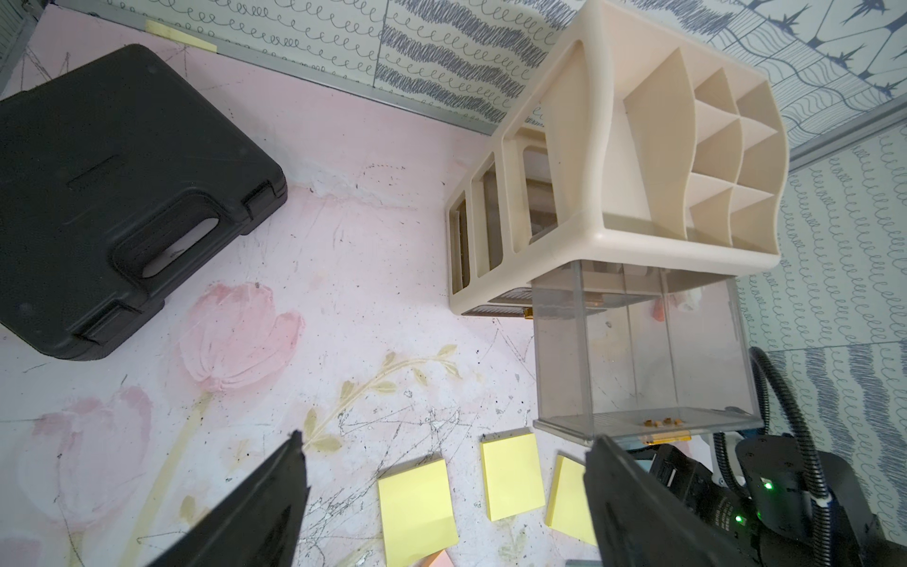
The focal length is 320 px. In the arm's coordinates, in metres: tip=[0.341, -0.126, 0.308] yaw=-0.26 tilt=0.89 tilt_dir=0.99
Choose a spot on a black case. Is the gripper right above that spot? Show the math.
Black case: pixel (122, 171)
Going straight down, the gripper lands at: (353, 418)
Offset right in the picture ≈ -0.222 m
Offset up in the picture ≈ 0.194 m
Picture right, in the arm's axes = (cos(yaw), sin(yaw)) = (cos(-0.26), sin(-0.26)) = (0.966, -0.257)
Picture up, in the arm's axes = (-sin(yaw), cos(yaw)) = (0.257, 0.966)
Move = offset right * picture right + offset up * picture up = -0.222 * (0.966, -0.257) + 0.194 * (0.257, 0.966) = (-0.165, 0.244) m
New position = tip + move = (0.341, -0.126) + (-0.165, 0.244) = (0.176, 0.118) m
Length of the move = sqrt((-0.165)^2 + 0.244^2) = 0.295 m
Lined up (within 0.02 m)? 0.295 >= 0.02, so no
